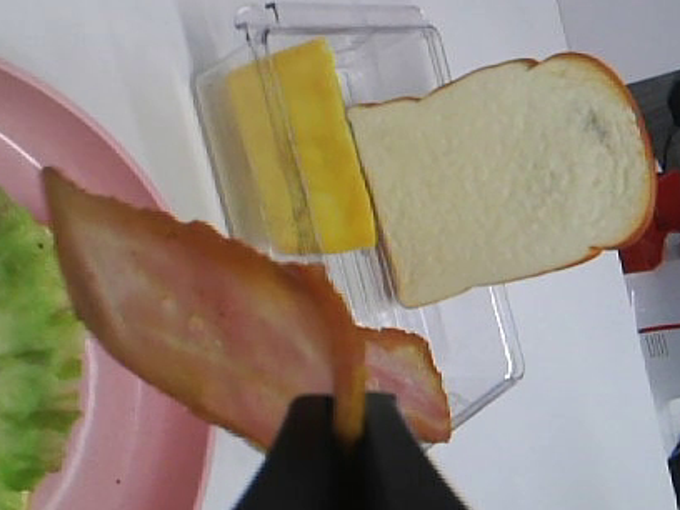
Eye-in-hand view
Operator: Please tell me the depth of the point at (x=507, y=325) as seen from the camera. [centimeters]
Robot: 42.1cm.
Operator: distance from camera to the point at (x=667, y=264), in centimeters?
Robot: 178.6cm.
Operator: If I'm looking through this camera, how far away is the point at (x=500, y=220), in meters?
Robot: 0.390m.
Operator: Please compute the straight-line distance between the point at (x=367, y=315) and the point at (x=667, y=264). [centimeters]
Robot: 153.6cm.
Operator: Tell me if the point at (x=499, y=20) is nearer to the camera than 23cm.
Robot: No.
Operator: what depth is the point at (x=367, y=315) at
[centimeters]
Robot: 41.4cm.
